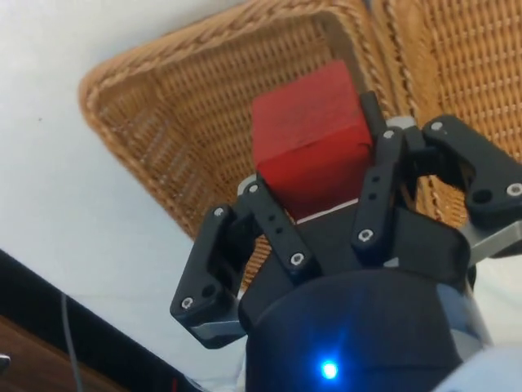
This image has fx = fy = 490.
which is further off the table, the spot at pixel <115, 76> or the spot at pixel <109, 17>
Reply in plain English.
The one that's higher is the spot at pixel <115, 76>.

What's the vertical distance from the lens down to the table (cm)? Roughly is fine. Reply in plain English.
The camera is 32 cm above the table.

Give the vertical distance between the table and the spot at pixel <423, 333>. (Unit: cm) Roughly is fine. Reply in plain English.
Relative to the table, the height of the spot at pixel <423, 333> is 27 cm.

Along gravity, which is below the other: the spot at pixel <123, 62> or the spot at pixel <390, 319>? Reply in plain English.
The one that's lower is the spot at pixel <123, 62>.

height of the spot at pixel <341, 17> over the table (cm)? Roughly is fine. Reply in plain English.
Measured up from the table, the spot at pixel <341, 17> is at 6 cm.

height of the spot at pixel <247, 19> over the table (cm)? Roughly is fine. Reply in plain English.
Relative to the table, the height of the spot at pixel <247, 19> is 6 cm.

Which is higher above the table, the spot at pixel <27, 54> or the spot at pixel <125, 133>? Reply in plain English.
Of the spot at pixel <27, 54> and the spot at pixel <125, 133>, the spot at pixel <125, 133> is higher.

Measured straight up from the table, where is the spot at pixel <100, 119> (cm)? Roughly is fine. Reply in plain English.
The spot at pixel <100, 119> is 6 cm above the table.

